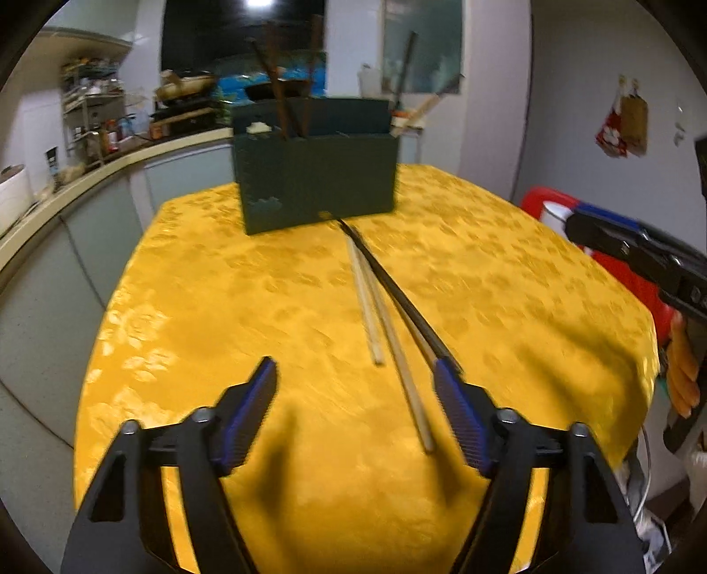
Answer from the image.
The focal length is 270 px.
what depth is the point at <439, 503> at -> Relative to the camera, the point at <439, 503> sits at a depth of 10.4 centimeters.
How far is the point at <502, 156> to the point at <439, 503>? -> distance from the point at <502, 156> to the point at <439, 503> is roughly 107.9 centimeters
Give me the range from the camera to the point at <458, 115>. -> Along the camera's viewing axis, the point at <458, 115> is 72.8 centimeters out.
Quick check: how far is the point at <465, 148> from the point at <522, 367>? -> Going straight from the point at <465, 148> to the point at <522, 367> covers 84.9 centimeters.
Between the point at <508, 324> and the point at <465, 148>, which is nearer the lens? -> Between the point at <508, 324> and the point at <465, 148>, the nearer to the camera turns out to be the point at <508, 324>.
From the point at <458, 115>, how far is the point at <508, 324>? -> Between the point at <458, 115> and the point at <508, 324>, the distance is 84.5 centimeters.
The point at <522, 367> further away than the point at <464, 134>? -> nope
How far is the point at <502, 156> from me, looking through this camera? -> Along the camera's viewing axis, the point at <502, 156> is 82.1 centimeters out.
